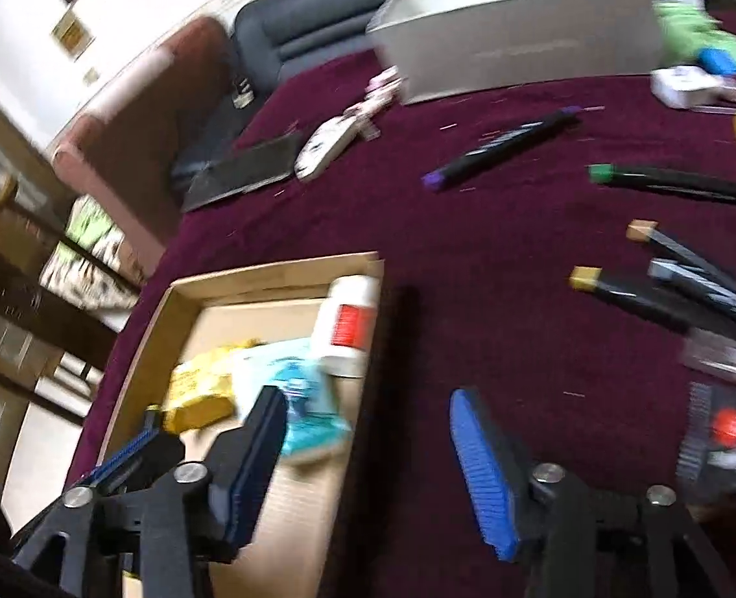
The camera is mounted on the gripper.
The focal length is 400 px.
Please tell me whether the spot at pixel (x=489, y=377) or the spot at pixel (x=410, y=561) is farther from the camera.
the spot at pixel (x=489, y=377)
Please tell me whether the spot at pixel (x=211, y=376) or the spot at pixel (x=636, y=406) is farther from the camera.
the spot at pixel (x=211, y=376)
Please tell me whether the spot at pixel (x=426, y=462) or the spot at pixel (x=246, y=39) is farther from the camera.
the spot at pixel (x=246, y=39)
